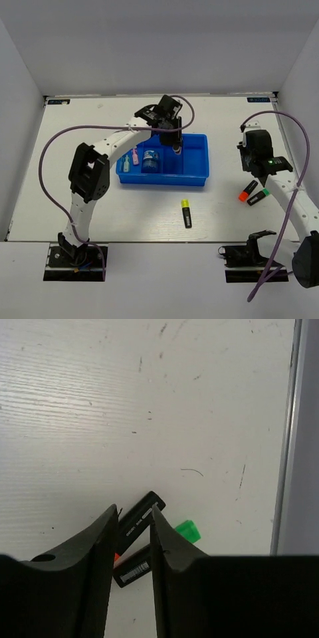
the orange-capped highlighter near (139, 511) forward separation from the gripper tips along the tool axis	6.7 cm
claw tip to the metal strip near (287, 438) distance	27.1 cm
